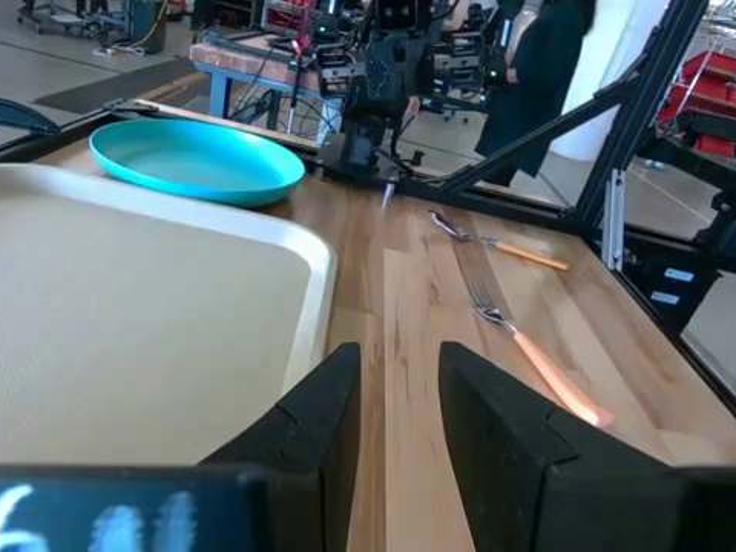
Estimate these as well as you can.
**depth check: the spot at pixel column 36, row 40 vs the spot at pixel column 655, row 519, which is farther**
spot at pixel column 36, row 40

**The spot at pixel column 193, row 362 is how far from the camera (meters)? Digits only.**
0.330

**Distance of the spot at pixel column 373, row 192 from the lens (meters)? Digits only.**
0.739

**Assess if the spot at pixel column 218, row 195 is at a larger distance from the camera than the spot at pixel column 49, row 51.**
no

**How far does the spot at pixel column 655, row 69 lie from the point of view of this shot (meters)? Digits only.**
0.659

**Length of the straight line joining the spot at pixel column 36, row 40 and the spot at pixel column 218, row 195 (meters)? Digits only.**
5.060

